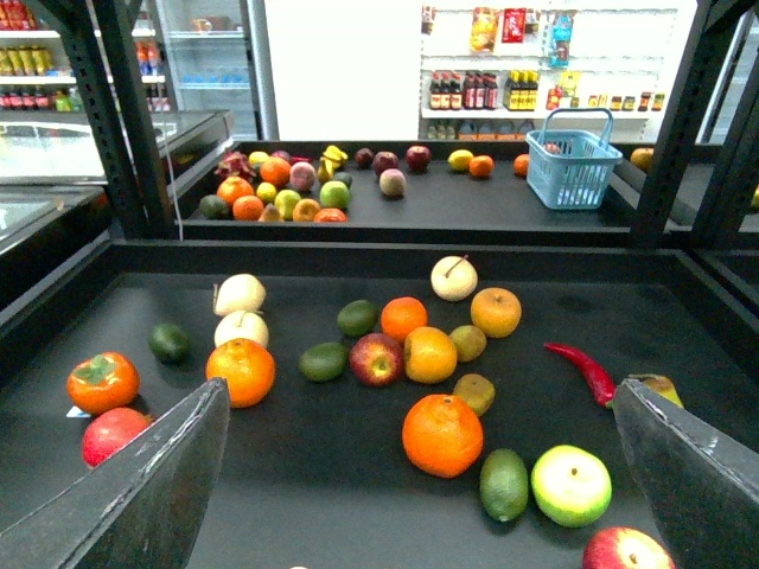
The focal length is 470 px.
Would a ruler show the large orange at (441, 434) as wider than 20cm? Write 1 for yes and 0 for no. 0
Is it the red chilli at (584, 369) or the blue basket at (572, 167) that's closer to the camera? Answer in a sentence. Comparing how far the red chilli at (584, 369) and the blue basket at (572, 167) are from the camera, the nearer is the red chilli.
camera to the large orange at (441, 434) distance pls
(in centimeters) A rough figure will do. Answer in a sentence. The camera sees the large orange at (441, 434) at a depth of 55cm.
